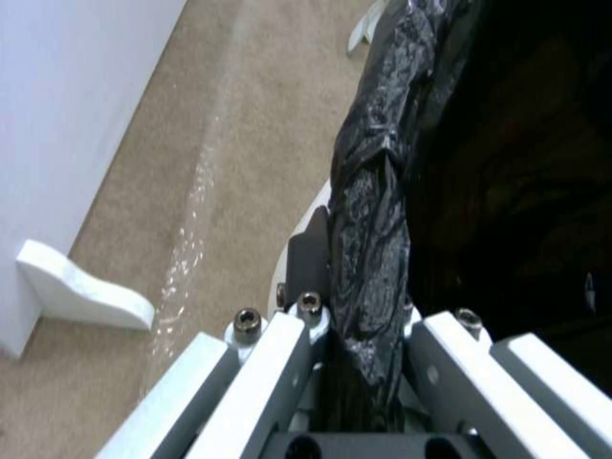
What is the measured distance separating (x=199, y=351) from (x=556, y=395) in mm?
81

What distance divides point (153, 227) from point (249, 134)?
0.272 meters

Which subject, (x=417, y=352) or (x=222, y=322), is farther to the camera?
(x=222, y=322)

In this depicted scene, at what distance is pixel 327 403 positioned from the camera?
0.293 feet

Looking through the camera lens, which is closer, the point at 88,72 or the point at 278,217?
the point at 88,72

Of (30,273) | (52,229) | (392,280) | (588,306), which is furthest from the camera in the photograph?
(52,229)

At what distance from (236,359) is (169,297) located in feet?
1.469

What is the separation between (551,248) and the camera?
0.645 ft

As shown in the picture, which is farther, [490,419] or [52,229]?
[52,229]

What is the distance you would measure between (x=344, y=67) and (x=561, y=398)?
0.986 m

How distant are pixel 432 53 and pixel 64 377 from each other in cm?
49.7

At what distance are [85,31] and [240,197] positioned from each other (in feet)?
0.991

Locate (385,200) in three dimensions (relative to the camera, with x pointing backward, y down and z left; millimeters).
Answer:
(-90, -6, -23)

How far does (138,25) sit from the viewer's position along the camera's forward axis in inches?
23.66

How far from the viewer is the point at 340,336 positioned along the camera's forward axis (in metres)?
0.084

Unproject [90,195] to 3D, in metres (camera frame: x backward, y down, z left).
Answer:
(-0.501, -0.040, 0.347)

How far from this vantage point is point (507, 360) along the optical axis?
0.251 feet

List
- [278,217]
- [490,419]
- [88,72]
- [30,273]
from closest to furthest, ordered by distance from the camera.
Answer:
[490,419], [30,273], [88,72], [278,217]

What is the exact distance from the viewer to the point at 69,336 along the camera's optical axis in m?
0.422

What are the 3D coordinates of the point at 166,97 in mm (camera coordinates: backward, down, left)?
(-701, -221, 315)

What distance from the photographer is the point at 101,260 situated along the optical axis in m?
0.486

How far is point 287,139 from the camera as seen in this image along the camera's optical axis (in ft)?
2.404

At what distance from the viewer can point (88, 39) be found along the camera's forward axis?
1.449ft
